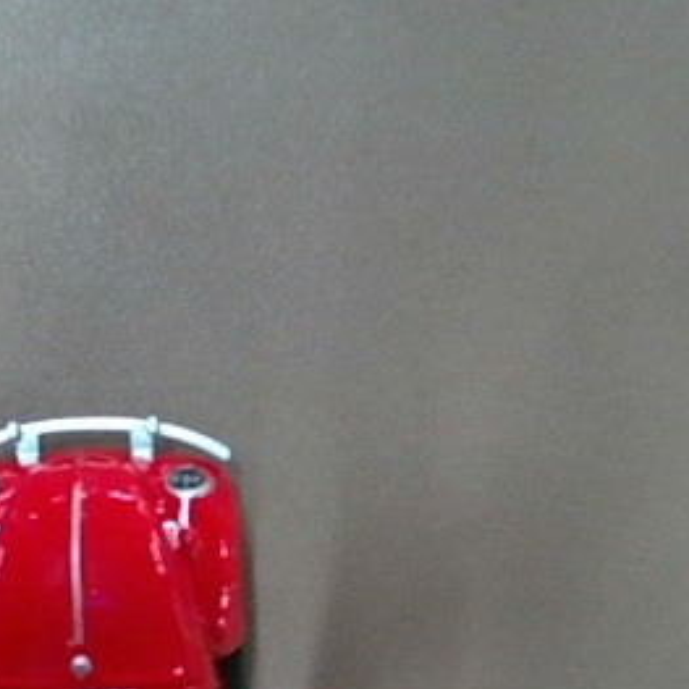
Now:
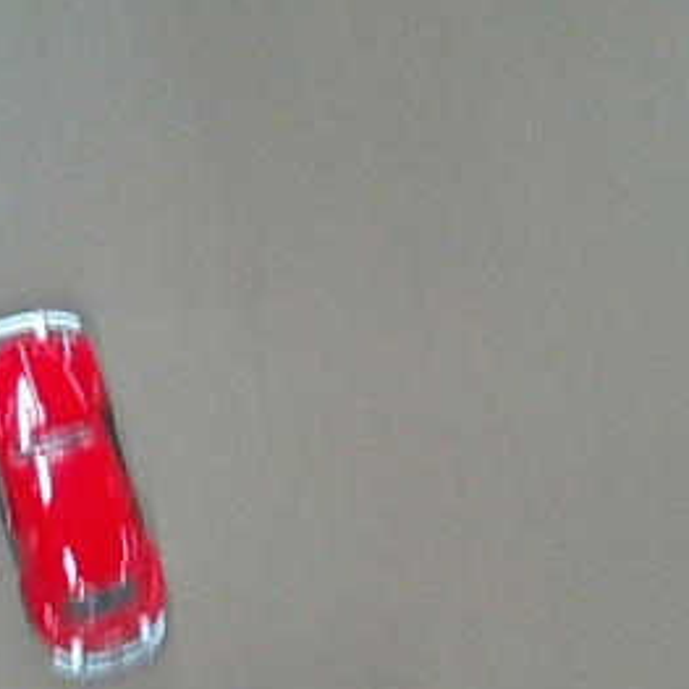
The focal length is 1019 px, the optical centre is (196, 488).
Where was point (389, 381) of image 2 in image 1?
out of view
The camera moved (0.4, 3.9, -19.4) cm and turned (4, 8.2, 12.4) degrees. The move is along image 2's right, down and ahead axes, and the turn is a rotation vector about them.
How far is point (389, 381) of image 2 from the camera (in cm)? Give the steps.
Same point in image 1: out of view, so can't triangulate
Depth by eye ≈ 36.4 cm
